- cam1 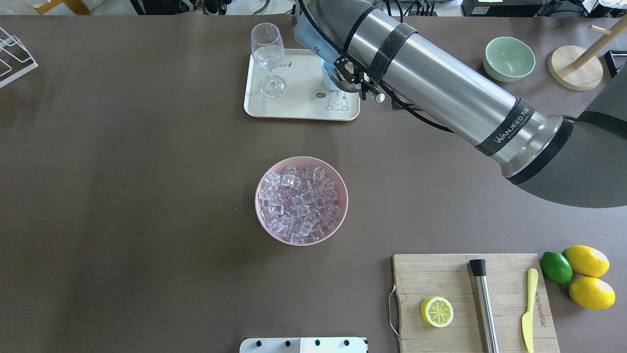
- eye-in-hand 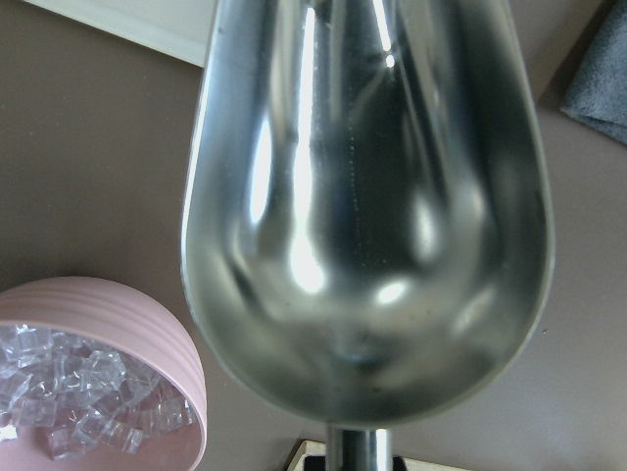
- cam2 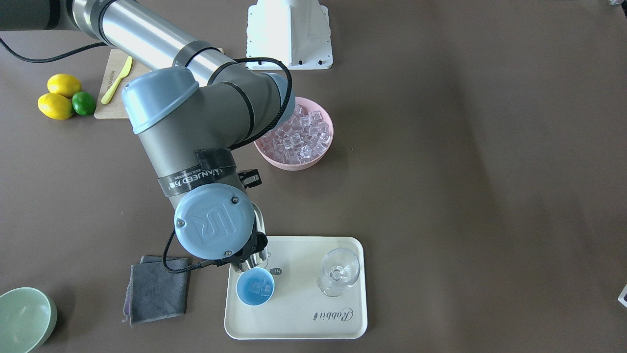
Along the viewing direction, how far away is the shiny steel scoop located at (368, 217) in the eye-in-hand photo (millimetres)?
133 mm
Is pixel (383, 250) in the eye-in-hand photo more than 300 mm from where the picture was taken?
no
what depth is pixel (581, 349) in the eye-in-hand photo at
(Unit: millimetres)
406 mm
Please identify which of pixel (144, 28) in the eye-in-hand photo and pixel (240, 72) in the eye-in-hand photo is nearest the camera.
pixel (240, 72) in the eye-in-hand photo
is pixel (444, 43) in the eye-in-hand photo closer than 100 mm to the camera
no
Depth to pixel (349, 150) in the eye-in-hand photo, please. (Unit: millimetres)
133 mm
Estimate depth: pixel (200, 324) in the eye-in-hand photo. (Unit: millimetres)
128 mm
